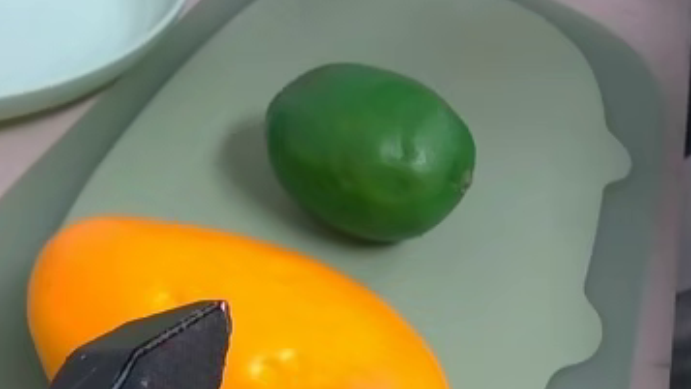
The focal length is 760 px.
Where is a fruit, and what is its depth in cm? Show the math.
Pixel: (368, 148)
Opposite edges: (271, 102), (461, 197)
Span in the image = sqrt((461 - 271)**2 + (197 - 102)**2) = 212 px
True span ~ 5.8 cm
Distance = focal length * true span / span in the image = 760 * 5.8 / 212 = 20.8 cm
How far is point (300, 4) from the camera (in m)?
0.291
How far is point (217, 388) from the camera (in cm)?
9.8
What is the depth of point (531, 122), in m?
0.278
